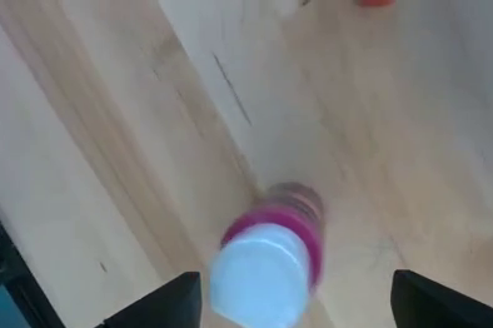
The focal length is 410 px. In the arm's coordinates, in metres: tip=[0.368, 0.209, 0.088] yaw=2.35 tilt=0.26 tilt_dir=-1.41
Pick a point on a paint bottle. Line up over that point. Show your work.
Paint bottle: pixel (268, 261)
Going straight down, the gripper lands at: (307, 291)
Offset right in the image ≈ -0.009 m
Offset up in the image ≈ 0.010 m
Image right, in the arm's axes = (cos(yaw), sin(yaw)) = (cos(2.35), sin(2.35)) = (-0.703, 0.711)
Image up, in the arm's axes = (-sin(yaw), cos(yaw)) = (-0.711, -0.703)
Move = offset right × image right + offset up × image up = -0.009 × (-0.703, 0.711) + 0.010 × (-0.711, -0.703) = (-0.001, -0.013) m
Target = tip + move = (0.368, 0.209) + (-0.001, -0.013) = (0.367, 0.196) m
Length of the move = √((-0.001)² + (-0.013)²) = 0.013 m
Lined up to begin with (within 0.02 m)? 0.013 < 0.02, so yes
